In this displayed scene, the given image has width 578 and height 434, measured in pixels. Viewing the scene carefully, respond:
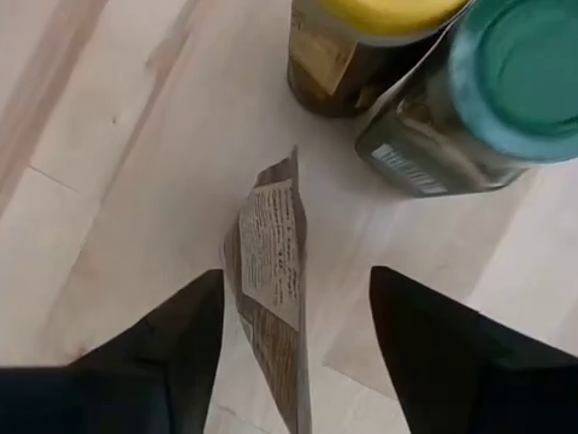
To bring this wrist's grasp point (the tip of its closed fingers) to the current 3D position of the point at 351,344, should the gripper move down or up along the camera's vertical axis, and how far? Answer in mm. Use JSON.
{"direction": "down", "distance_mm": 45}

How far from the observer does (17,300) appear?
0.641 ft

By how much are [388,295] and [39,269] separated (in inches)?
7.37

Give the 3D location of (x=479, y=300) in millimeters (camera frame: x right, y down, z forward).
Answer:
(95, 42, 202)

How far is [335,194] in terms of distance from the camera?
0.199 m

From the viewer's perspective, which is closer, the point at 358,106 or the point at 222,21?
the point at 358,106

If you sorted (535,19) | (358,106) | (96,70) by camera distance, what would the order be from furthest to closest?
1. (96,70)
2. (358,106)
3. (535,19)

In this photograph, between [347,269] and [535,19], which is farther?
[347,269]

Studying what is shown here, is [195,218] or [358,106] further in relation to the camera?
[195,218]

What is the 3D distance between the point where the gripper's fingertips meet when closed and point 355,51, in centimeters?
6.9

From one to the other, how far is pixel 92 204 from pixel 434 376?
0.182 meters

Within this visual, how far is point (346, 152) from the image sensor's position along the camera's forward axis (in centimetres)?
19.9

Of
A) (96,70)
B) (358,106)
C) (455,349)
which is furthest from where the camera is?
(96,70)

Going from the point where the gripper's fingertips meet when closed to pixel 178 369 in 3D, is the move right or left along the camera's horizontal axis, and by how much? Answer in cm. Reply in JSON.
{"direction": "left", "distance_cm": 2.0}

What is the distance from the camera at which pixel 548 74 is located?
0.094 m

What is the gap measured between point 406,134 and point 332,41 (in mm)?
36

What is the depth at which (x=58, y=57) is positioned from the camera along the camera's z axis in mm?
195

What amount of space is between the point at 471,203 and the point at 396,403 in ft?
0.353

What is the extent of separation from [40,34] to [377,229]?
20.4 centimetres

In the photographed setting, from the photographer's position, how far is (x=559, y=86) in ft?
0.307

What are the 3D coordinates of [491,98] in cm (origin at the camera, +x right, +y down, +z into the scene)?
(4.6, -2.7, 9.4)

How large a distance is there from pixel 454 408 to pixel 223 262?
14.4 cm

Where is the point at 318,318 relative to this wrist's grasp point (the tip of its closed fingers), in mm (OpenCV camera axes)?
(13, 33, 90)

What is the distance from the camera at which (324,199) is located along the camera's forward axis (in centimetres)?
19.9

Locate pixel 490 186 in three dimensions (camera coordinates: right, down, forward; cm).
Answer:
(5.9, -0.9, 11.9)

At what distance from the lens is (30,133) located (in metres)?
0.195

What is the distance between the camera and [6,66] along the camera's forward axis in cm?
19.4
